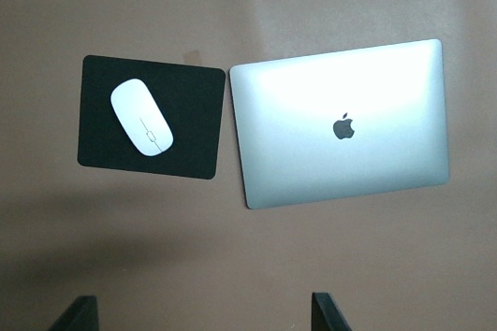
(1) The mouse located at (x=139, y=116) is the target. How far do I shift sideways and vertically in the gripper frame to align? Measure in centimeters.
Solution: left: 11.5; up: 9.9
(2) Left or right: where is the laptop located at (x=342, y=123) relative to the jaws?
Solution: right
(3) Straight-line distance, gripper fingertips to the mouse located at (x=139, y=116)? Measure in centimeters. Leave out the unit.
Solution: 38.3
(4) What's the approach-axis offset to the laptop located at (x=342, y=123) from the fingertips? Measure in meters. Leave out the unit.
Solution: 0.370
